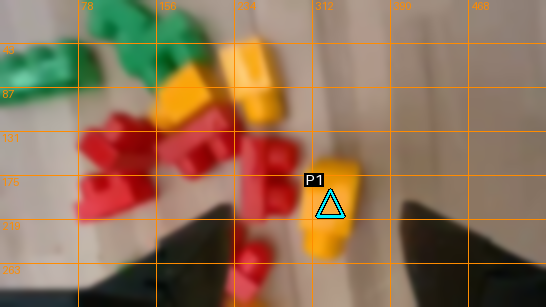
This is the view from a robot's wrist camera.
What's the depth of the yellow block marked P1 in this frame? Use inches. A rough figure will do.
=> 8 inches.
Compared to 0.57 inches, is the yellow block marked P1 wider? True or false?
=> True.
